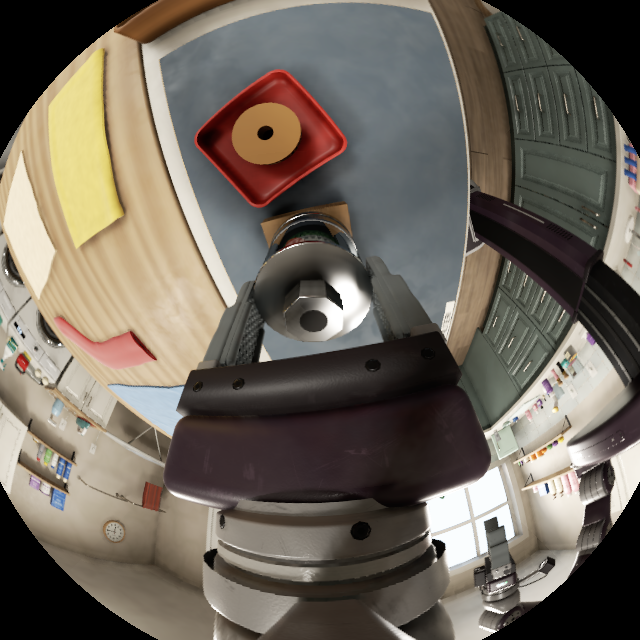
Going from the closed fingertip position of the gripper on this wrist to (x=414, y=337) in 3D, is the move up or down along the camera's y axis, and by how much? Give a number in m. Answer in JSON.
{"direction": "down", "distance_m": 0.031}

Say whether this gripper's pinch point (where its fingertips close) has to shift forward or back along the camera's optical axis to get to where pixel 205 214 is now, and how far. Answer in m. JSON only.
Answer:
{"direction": "forward", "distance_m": 0.031}

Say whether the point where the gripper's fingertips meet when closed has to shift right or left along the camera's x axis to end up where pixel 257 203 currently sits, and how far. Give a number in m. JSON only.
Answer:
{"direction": "left", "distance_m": 0.050}

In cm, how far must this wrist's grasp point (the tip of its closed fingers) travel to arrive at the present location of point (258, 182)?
11.5

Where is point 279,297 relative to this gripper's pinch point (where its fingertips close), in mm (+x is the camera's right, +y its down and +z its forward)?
(-20, 11, -22)

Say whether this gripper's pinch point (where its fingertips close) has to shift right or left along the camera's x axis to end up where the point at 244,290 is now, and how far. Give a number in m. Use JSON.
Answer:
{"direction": "left", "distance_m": 0.045}

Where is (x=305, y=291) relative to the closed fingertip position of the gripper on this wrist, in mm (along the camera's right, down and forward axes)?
(-3, 10, -38)

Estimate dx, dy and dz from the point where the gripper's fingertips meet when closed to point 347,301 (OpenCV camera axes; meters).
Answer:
(0.022, 0.013, -0.018)

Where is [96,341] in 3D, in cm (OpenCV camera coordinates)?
(-51.8, 5.0, 30.6)

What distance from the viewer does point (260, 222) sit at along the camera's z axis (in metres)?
0.195

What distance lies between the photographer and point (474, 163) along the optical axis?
2.518ft

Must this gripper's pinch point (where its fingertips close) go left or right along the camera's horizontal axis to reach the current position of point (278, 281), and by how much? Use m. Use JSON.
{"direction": "left", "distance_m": 0.019}

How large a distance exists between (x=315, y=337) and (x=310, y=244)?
54 mm

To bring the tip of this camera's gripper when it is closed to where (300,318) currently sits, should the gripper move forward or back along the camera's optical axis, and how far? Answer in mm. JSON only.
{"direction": "back", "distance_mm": 33}

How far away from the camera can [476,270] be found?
4.018ft

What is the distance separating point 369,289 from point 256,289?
2.77 inches

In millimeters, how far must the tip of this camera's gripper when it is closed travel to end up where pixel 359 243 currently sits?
95

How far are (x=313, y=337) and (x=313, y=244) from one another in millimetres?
54

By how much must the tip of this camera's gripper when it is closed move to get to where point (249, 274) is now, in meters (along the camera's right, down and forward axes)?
(-0.075, -0.026, 0.080)

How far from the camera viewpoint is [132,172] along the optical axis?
138mm
